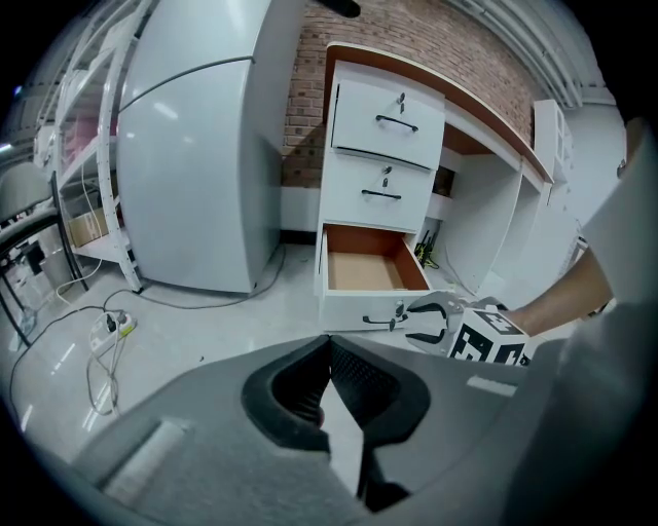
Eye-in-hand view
**Question:** Checking: how far is pixel x=341, y=384 from my camera right now?
A. 0.09 m
B. 0.13 m
C. 0.06 m
D. 0.20 m
**Answer:** A

**Question:** Identify the one closer to the camera: pixel x=227, y=138 or pixel x=466, y=208.
A. pixel x=227, y=138
B. pixel x=466, y=208
**Answer:** A

**Question:** Estimate the camera's range to pixel x=334, y=147.
A. 0.34 m
B. 0.09 m
C. 0.64 m
D. 0.18 m
**Answer:** A

**Question:** Could you check if pixel x=251, y=343 is closer to the camera than 0.3 m?
A. Yes
B. No
**Answer:** B

**Question:** How far into the scene is pixel x=301, y=149, counting from the camera?
A. 0.40 m
B. 0.76 m
C. 1.41 m
**Answer:** B

**Question:** Depth reading at pixel x=276, y=193?
A. 1.51 m
B. 0.72 m
C. 3.17 m
D. 0.35 m
**Answer:** B

**Question:** How far does pixel x=276, y=193 sit from pixel x=334, y=147?
A. 0.27 m
B. 0.48 m
**Answer:** B

